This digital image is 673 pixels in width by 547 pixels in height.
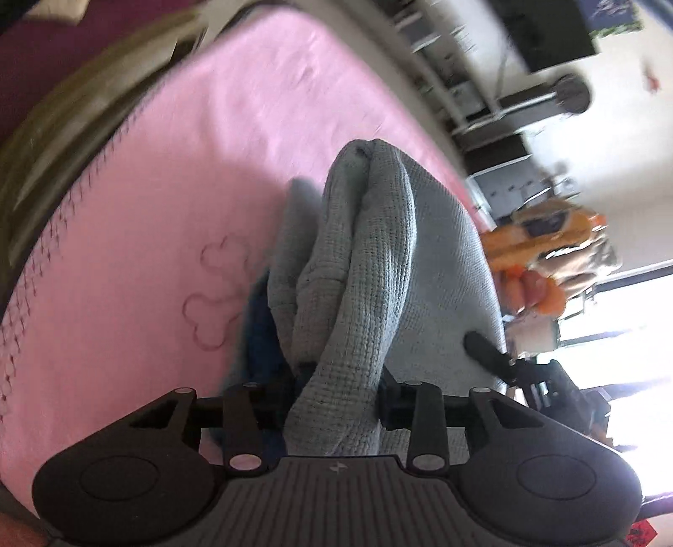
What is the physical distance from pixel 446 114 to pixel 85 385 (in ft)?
8.416

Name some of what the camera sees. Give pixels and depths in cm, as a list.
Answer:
- pink blanket [168,189]: 17.2 cm

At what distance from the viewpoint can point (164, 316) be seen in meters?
0.158

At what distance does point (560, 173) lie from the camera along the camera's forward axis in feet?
7.285

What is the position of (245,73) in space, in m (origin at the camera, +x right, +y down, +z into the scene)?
(-0.093, -0.218, 0.240)

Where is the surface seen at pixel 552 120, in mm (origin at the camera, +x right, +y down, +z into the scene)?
(1721, -1424, 1811)

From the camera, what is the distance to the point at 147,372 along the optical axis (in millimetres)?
144

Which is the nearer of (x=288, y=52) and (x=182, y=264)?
(x=182, y=264)

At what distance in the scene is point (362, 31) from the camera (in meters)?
1.509

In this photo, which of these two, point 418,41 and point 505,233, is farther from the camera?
point 418,41

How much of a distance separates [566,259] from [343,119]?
1.706m

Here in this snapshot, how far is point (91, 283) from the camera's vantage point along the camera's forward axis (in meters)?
0.129

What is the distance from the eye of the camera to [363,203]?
0.156 m

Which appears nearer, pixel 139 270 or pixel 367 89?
pixel 139 270

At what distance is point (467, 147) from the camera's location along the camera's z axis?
7.034 ft

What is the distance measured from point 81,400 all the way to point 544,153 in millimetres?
3051

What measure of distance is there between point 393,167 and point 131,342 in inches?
6.72

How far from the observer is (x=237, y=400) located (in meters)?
0.088
